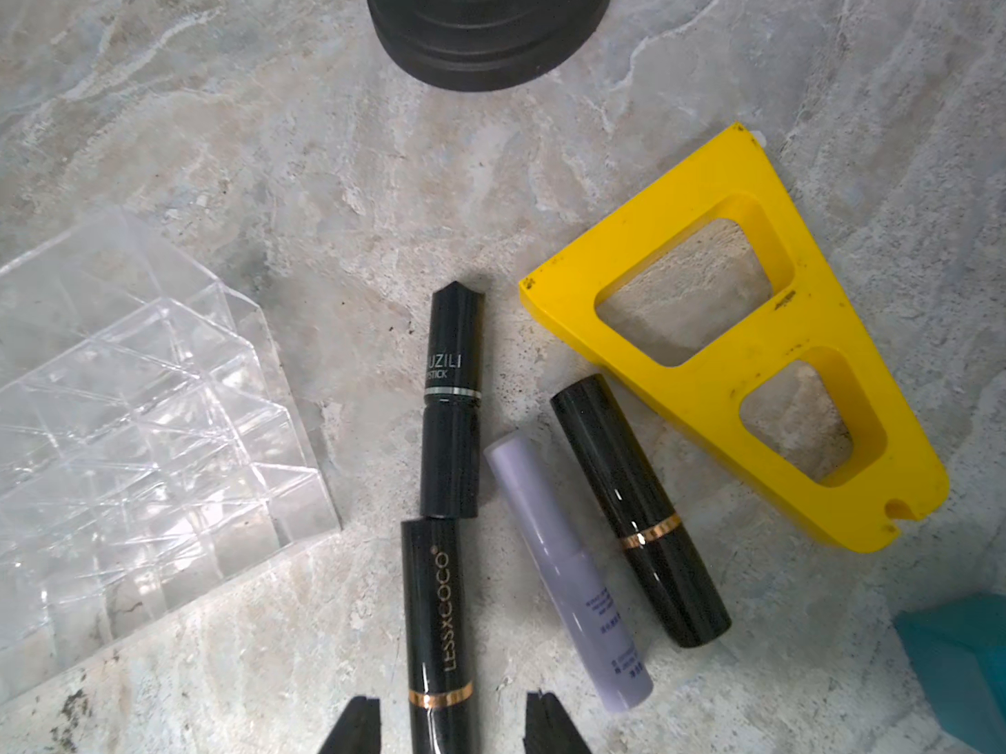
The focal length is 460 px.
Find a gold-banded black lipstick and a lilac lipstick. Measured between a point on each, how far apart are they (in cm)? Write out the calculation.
Gold-banded black lipstick: at (638, 515), depth ~ 13.7 cm
Lilac lipstick: at (565, 577), depth ~ 14.4 cm
Offset across the image ~ 2.8 cm
Depth offset = 14.4 - 13.7 = 0.7 cm
Total distance = sqrt(offset across the image**2 + depth offset**2) = sqrt(2.8**2 + 0.7**2) = 2.9 cm
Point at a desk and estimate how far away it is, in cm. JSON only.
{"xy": [129, 106], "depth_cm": 19.5}
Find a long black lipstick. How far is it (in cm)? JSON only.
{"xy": [436, 608], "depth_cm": 14.5}
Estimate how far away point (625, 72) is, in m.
0.163
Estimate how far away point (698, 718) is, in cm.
14.5
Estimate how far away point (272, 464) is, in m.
0.172
